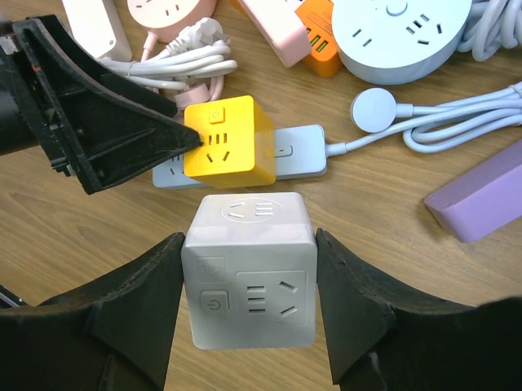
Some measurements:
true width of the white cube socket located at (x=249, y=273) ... 56 mm.
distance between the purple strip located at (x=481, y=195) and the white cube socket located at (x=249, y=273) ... 175 mm.
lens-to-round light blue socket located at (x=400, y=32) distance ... 240 mm.
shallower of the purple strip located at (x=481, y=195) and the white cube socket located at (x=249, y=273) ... The white cube socket.
